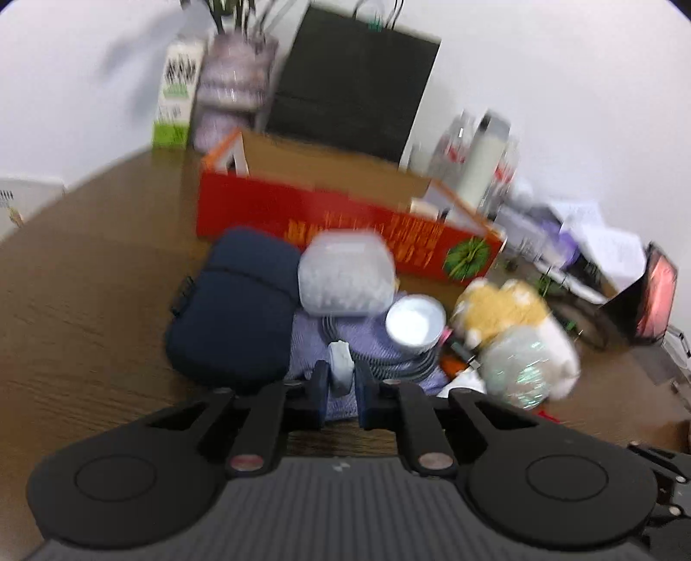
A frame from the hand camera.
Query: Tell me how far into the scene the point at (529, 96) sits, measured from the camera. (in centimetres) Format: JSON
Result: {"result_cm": 57.4}
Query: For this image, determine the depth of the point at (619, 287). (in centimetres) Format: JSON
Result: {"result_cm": 50.8}
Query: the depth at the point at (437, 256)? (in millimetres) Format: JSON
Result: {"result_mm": 332}
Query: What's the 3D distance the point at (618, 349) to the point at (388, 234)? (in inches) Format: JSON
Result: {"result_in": 17.5}
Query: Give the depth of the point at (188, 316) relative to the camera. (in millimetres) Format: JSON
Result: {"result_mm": 160}
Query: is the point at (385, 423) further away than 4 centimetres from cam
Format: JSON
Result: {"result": true}
